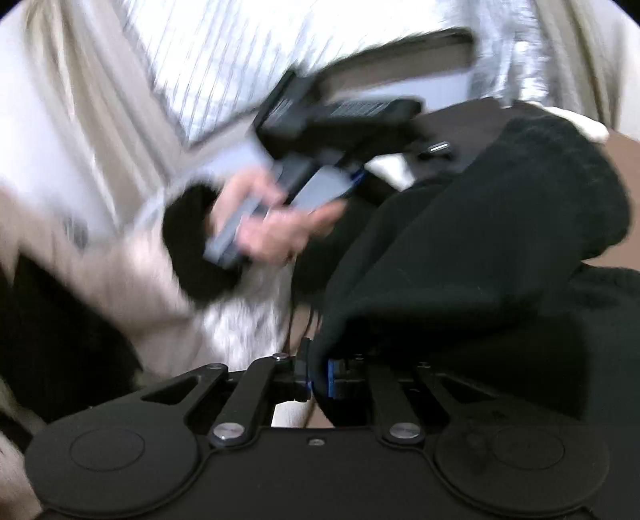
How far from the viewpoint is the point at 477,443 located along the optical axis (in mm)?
48

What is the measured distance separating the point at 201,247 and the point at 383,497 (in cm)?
31.5

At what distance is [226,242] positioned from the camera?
11.14 inches

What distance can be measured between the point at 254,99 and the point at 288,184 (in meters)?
1.105

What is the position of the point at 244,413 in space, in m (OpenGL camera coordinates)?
(-0.016, -0.032, -0.065)

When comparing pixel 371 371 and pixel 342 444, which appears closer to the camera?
pixel 342 444

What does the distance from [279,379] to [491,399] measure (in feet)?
0.217

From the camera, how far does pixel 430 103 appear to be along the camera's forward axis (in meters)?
0.981

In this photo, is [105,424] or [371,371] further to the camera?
[371,371]

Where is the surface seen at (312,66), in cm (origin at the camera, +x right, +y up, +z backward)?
(0.4, 80.9, -94.1)

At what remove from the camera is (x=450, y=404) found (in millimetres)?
64

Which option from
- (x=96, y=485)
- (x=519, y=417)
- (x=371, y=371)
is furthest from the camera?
(x=371, y=371)

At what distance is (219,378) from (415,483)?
63 millimetres

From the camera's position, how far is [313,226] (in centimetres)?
26.1

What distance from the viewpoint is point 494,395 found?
66mm

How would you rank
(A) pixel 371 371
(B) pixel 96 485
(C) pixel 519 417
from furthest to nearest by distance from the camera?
(A) pixel 371 371
(C) pixel 519 417
(B) pixel 96 485

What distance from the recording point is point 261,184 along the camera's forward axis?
10.39 inches

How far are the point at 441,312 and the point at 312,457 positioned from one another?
59mm

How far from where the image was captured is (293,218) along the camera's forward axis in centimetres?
25.7

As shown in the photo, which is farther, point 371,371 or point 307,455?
point 371,371

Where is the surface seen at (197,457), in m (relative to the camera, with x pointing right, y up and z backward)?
(-0.022, -0.035, -0.047)

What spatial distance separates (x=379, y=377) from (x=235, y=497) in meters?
0.057

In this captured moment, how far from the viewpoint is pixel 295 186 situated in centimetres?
26.0
